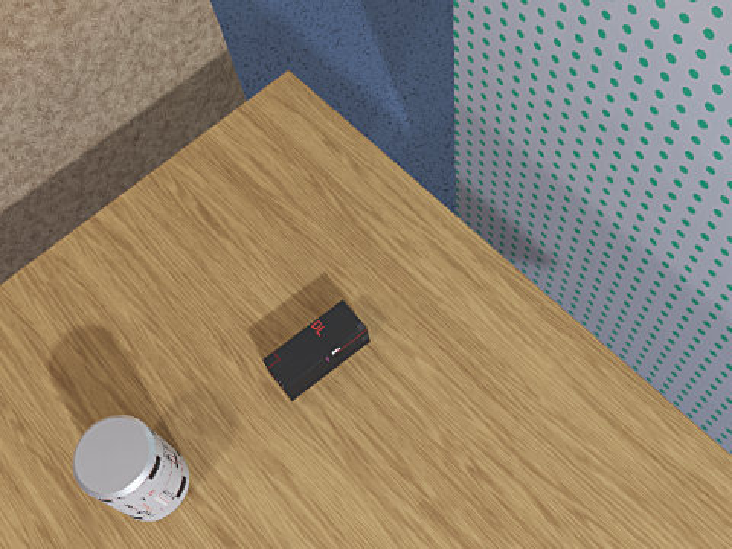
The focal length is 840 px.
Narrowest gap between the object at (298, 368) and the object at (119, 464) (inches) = 4.6
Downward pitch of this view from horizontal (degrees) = 63
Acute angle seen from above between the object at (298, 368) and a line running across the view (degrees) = 38
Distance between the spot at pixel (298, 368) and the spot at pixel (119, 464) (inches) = 7.4
